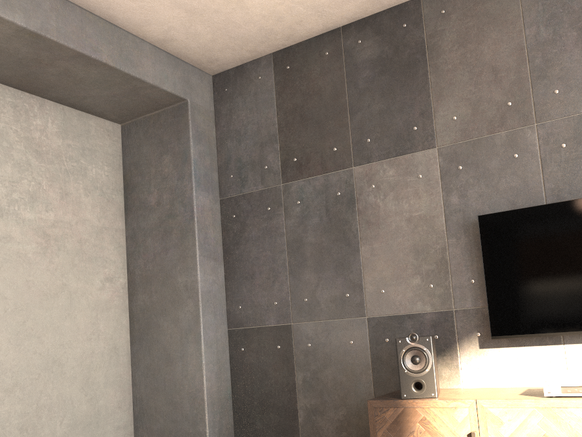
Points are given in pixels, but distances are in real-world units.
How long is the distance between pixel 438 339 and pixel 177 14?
2.66m

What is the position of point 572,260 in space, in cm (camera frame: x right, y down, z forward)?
(152, 23, 309)

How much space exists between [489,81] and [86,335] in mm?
3219

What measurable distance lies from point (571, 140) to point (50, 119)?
346 centimetres

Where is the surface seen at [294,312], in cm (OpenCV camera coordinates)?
(3, 67, 407)

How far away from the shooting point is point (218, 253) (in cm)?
445

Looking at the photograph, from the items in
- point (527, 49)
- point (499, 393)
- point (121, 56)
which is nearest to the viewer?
point (499, 393)

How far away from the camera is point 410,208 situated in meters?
3.71

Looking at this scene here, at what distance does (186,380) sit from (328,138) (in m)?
2.02

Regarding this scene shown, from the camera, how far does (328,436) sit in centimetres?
380

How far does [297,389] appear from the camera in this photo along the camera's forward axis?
13.0 feet

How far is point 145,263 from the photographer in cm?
450

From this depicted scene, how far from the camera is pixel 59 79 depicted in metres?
3.99

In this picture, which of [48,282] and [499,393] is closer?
[499,393]

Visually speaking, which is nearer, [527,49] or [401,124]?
[527,49]

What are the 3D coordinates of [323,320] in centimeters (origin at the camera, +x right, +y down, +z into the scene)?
(22, 70, 394)

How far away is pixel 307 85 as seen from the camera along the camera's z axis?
4.26m

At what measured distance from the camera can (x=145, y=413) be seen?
4.31 meters

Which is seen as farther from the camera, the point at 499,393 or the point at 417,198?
the point at 417,198

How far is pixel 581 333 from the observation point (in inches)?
118

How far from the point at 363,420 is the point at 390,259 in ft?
3.50

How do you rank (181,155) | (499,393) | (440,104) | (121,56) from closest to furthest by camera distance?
(499,393) → (440,104) → (121,56) → (181,155)

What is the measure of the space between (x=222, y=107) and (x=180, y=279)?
1.40 m
